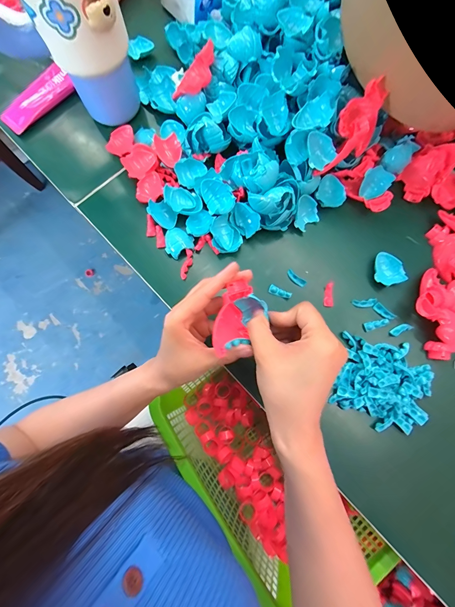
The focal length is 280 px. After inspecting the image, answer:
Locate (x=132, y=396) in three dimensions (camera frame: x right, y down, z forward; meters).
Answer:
(-0.105, 0.103, 0.310)

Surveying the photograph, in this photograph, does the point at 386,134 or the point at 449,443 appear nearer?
the point at 449,443

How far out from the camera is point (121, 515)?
191 mm

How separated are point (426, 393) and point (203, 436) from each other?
308 mm

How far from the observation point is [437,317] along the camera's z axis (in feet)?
1.126

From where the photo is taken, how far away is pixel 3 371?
1071 millimetres

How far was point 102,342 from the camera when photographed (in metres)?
1.101

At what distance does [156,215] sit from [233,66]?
8.99 inches

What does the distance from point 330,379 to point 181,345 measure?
0.139 meters

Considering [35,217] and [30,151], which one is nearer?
[30,151]

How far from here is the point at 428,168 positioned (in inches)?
15.48

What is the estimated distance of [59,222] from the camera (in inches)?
45.96

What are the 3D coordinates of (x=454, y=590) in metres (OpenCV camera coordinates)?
(0.248, 0.313, 0.307)

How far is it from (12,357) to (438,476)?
130.7cm

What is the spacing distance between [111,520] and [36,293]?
125.6cm

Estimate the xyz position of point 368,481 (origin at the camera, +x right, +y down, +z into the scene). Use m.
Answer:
(0.200, 0.251, 0.398)

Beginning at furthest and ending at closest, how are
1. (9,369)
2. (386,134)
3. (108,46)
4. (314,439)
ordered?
(9,369), (386,134), (108,46), (314,439)

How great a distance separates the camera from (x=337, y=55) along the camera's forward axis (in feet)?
1.184

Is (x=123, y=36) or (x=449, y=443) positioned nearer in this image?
(x=123, y=36)

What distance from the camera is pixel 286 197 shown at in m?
0.349

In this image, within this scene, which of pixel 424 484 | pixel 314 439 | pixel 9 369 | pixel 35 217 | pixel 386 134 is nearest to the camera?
pixel 314 439

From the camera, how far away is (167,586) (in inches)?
6.87

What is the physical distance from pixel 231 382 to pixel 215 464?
0.410 feet
